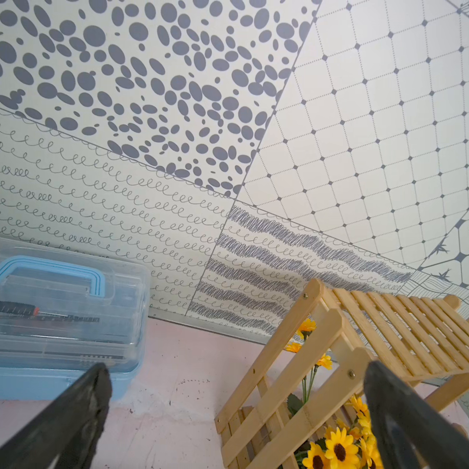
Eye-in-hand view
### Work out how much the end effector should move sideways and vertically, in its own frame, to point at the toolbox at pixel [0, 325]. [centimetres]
left by 28.0, down by 14.8

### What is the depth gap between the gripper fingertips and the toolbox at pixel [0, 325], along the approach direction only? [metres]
0.166

